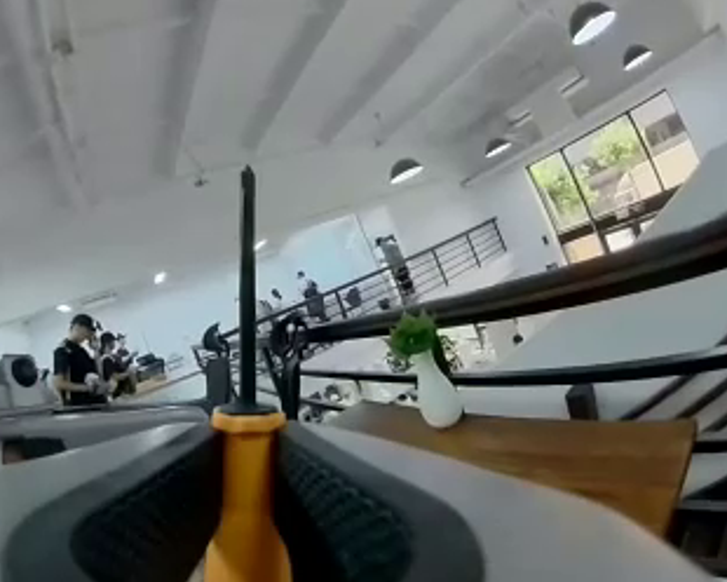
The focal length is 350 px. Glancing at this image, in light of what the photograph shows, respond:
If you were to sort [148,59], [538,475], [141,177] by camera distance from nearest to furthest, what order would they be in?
[538,475]
[148,59]
[141,177]

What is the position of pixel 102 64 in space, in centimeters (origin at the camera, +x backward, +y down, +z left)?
(-239.9, -223.5, 242.0)

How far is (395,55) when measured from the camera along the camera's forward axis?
482.2 cm

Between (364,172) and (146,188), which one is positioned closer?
(146,188)

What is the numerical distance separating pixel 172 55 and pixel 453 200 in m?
6.426

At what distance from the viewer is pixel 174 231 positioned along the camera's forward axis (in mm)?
5117

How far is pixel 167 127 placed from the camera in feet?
13.011

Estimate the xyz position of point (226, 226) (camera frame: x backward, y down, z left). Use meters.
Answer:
(-5.588, -1.085, 2.277)

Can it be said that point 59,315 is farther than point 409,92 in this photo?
No

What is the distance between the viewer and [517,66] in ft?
20.697

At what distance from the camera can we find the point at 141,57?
2.627m

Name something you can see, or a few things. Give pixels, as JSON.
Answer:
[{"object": "handle", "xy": [247, 545]}]

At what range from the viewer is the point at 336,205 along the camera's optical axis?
660.1 centimetres

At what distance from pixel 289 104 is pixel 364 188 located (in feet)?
8.000

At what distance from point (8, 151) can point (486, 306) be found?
15.173ft

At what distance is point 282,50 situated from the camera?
12.478 ft

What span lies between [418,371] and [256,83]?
4638mm

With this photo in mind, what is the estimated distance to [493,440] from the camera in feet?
2.702
